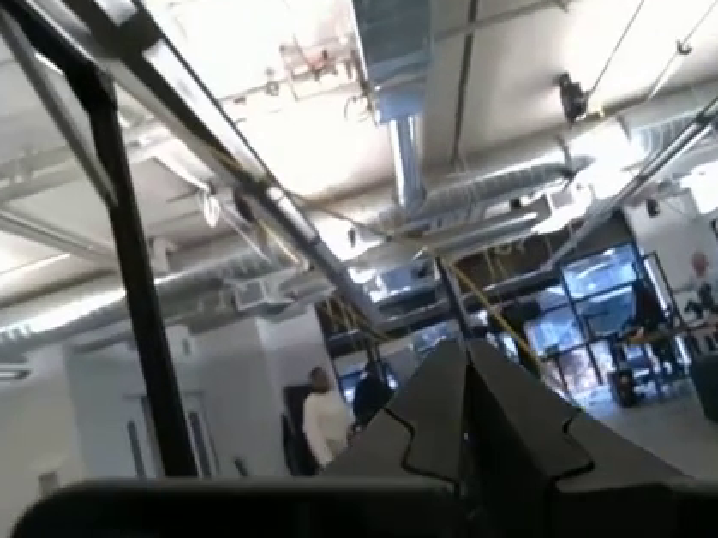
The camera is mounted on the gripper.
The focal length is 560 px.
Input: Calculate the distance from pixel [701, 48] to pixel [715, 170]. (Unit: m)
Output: 1.680 m.
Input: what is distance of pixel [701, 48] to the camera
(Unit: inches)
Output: 147.7 in.
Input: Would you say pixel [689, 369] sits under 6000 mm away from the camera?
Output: Yep.
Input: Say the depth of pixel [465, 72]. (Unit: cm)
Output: 346.2 cm.
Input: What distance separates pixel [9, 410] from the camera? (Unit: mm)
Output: 4757 mm.
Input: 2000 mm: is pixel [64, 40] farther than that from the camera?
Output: Nope.
